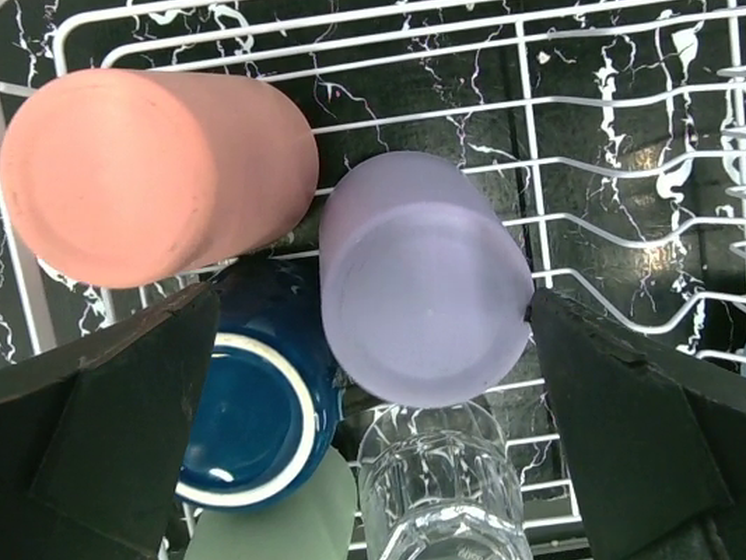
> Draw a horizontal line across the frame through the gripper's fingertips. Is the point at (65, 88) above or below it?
Above.
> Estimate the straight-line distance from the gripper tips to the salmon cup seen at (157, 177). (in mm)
68
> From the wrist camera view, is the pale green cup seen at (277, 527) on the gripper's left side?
Yes.
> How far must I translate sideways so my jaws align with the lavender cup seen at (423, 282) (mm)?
right by 13
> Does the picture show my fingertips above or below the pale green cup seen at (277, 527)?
Above.
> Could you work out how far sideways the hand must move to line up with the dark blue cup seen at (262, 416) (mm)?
left by 43
